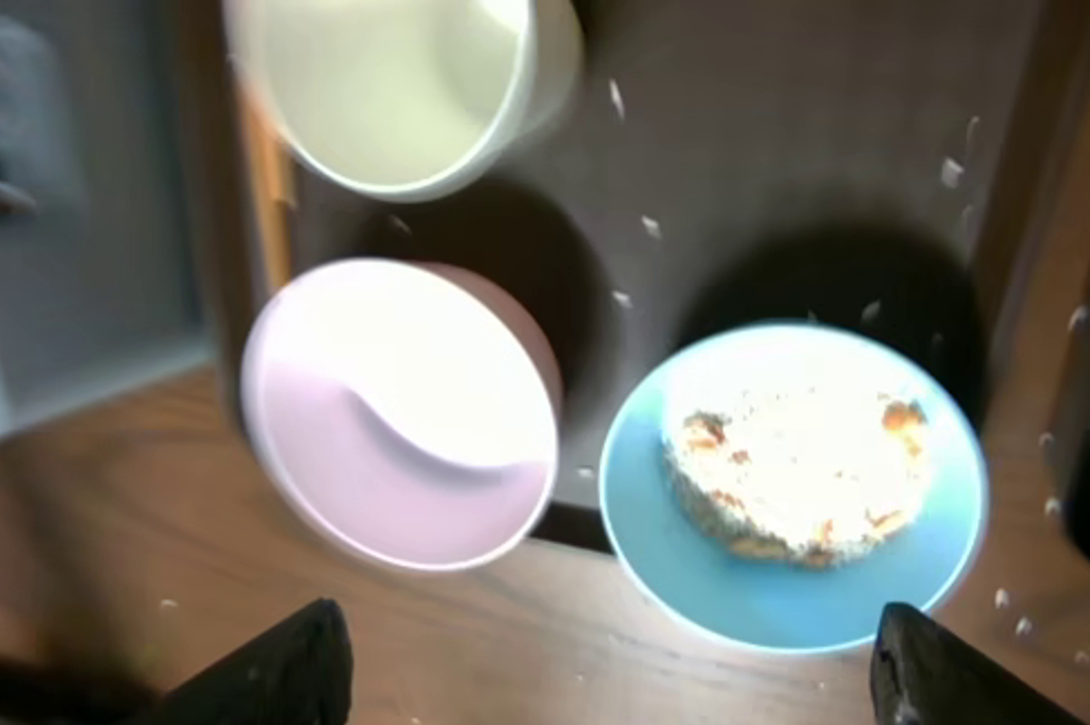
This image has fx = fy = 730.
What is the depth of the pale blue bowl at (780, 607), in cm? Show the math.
True size ≈ 12.4 cm
Edge pixels: (600, 488), (985, 488)
Size in the image = 985 − 600 = 385 px
Depth = focal length × true size / size in the image = 730 × 12.4 / 385 = 23.5 cm
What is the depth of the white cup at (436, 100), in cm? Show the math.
True size ≈ 9.6 cm
Edge pixels: (258, 100), (567, 100)
Size in the image = 567 − 258 = 309 px
Depth = focal length × true size / size in the image = 730 × 9.6 / 309 = 22.7 cm
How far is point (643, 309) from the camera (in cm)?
27.0
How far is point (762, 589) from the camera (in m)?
0.263
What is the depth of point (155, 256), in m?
0.282
